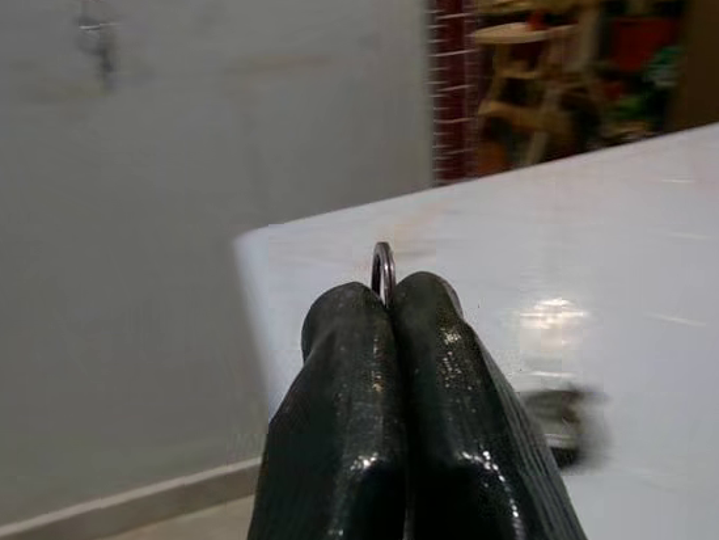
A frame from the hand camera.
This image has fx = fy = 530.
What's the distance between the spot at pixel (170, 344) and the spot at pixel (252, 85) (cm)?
Approximately 45.5cm.

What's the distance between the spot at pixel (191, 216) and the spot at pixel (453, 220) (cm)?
Approximately 54.8cm.

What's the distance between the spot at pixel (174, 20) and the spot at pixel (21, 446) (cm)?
Approximately 76.5cm.

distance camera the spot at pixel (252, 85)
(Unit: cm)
Looks like 81.5cm.

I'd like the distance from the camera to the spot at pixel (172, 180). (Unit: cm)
The depth is 82.9cm.

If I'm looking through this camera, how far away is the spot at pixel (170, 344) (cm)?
Approximately 91.6cm.

